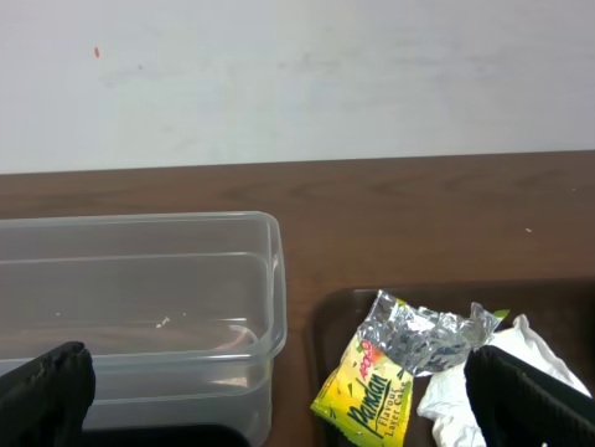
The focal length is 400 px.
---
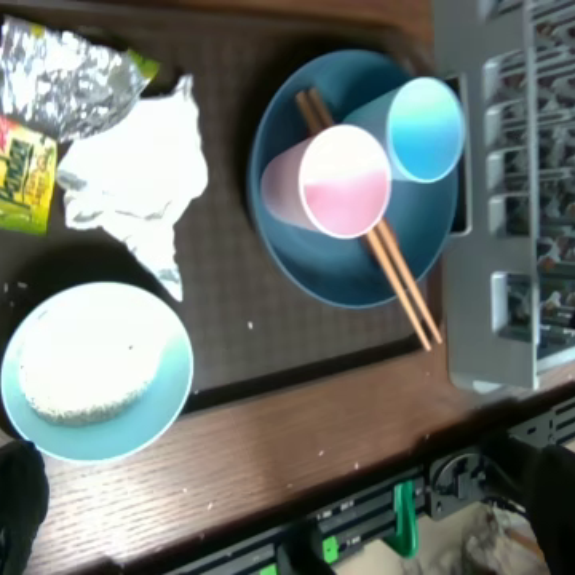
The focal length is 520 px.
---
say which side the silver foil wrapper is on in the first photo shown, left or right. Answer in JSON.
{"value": "right"}
